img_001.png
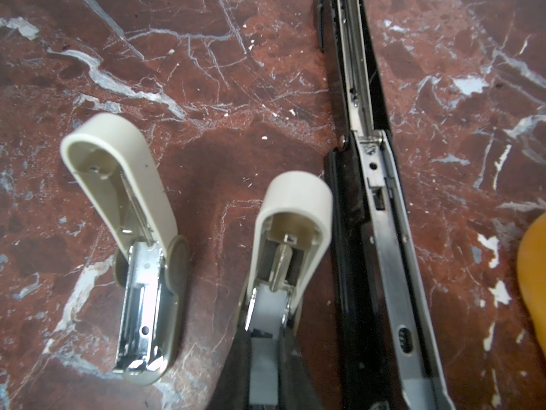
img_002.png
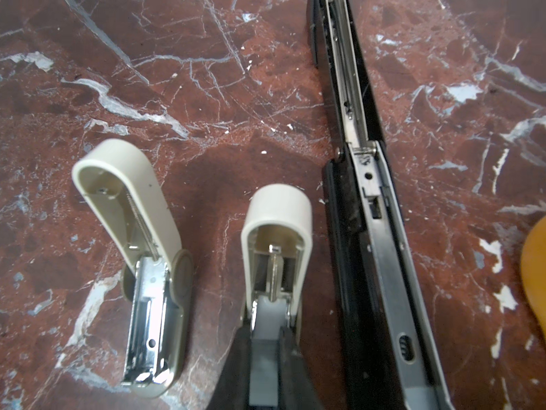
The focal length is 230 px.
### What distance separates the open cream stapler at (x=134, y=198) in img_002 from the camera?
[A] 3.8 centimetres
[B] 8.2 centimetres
B

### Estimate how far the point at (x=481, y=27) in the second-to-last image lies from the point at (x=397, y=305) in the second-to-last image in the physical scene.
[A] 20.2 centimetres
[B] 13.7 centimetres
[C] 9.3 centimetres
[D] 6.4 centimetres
A

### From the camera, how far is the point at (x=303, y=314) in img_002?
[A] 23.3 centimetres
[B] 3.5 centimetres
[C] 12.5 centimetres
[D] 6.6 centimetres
C

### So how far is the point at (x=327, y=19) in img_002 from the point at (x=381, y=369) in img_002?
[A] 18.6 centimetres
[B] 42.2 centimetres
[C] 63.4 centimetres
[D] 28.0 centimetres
A

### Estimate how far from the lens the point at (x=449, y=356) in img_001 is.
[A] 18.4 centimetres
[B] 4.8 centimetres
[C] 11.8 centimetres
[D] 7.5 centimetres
C

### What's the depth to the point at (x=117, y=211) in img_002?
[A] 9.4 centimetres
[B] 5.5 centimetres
A

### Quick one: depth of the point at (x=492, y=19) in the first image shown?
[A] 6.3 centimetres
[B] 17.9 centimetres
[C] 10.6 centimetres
B

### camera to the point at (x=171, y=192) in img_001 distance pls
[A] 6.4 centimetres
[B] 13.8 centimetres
B

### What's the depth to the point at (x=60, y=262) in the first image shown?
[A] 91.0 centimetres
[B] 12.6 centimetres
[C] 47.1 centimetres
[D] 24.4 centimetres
B

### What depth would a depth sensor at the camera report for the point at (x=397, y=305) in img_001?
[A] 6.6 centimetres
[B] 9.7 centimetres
B

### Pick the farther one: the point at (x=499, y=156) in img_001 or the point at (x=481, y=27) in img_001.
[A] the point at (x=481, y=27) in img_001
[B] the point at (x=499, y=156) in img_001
A

